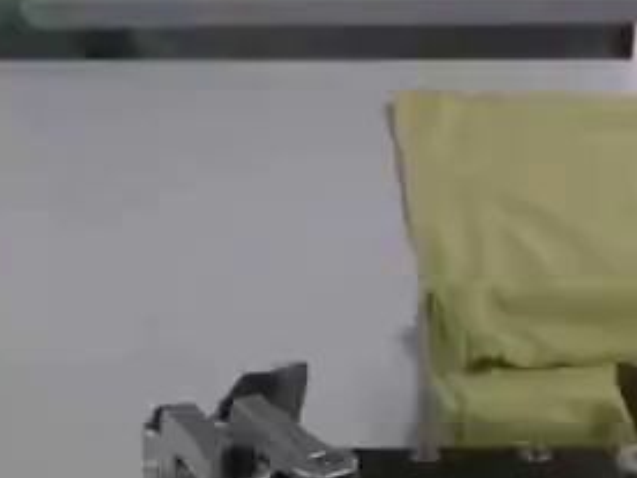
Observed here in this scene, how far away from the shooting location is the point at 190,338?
28.0cm

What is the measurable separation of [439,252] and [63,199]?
0.604 ft

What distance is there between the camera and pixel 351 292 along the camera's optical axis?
0.299 metres

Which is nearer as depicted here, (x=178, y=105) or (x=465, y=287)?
(x=465, y=287)

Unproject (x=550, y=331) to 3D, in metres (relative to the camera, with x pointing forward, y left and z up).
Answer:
(0.266, -0.083, -0.033)

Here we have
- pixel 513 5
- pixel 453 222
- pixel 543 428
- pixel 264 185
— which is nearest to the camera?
pixel 543 428

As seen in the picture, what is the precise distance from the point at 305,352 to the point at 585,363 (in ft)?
0.315

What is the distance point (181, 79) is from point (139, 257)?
0.748 ft

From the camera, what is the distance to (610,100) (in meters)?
0.447

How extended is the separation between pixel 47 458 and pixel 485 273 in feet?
0.536

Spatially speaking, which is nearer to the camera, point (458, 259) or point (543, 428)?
point (543, 428)

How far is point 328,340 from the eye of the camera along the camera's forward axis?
0.903 feet

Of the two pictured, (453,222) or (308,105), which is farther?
(308,105)

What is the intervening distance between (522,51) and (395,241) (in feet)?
3.502

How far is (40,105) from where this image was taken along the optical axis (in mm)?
488

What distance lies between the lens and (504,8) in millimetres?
959

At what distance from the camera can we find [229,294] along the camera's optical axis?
0.303m

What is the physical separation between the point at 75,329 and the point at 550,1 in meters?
0.839

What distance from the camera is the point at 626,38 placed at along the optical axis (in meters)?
1.257

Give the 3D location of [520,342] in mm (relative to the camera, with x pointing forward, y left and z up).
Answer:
(260, -70, -36)

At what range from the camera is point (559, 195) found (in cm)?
34.7

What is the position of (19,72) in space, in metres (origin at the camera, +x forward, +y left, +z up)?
(0.543, 0.203, 0.115)

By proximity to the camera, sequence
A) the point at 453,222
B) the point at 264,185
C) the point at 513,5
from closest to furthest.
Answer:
the point at 453,222
the point at 264,185
the point at 513,5
